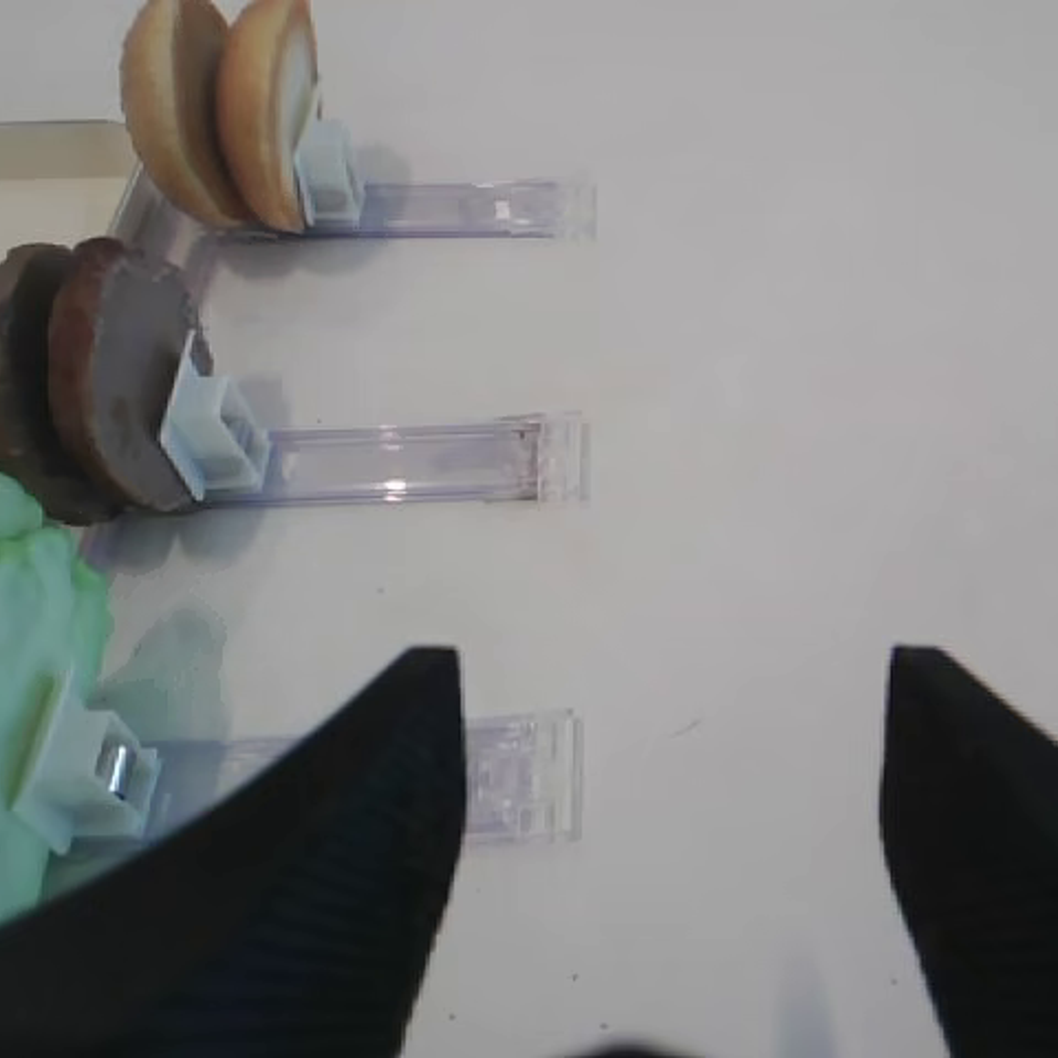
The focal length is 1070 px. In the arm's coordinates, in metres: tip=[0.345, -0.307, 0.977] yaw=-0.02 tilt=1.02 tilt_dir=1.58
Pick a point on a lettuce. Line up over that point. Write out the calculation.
Lettuce: at (20, 664)
Where the gripper would land: (696, 1055)
Gap right in the picture ≈ -0.177 m
Gap up in the picture ≈ 0.080 m
Picture right, in the arm's axes = (cos(yaw), sin(yaw)) = (cos(-0.02), sin(-0.02)) = (1.000, -0.020)
Picture up, in the arm's axes = (-sin(yaw), cos(yaw)) = (0.020, 1.000)
Move = gap right × picture right + gap up × picture up = -0.177 × (1.000, -0.020) + 0.080 × (0.020, 1.000) = (-0.175, 0.084) m
New position = tip + move = (0.345, -0.307) + (-0.175, 0.084) = (0.170, -0.223) m
Length of the move = √((-0.175)² + 0.084²) = 0.194 m
Lined up before the move (within 0.02 m)? 0.194 ≥ 0.02, so no
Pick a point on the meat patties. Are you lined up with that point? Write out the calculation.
Meat patties: at (87, 375)
Where the gripper would land: (696, 1055)
Gap right in the picture ≈ -0.178 m
Gap up in the picture ≈ 0.166 m
Picture right, in the arm's axes = (cos(yaw), sin(yaw)) = (cos(-0.02), sin(-0.02)) = (1.000, -0.020)
Picture up, in the arm's axes = (-sin(yaw), cos(yaw)) = (0.020, 1.000)
Move = gap right × picture right + gap up × picture up = -0.178 × (1.000, -0.020) + 0.166 × (0.020, 1.000) = (-0.175, 0.170) m
New position = tip + move = (0.345, -0.307) + (-0.175, 0.170) = (0.170, -0.137) m
Length of the move = √((-0.175)² + 0.170²) = 0.244 m
Lined up (within 0.02 m)? 0.244 ≥ 0.02, so no
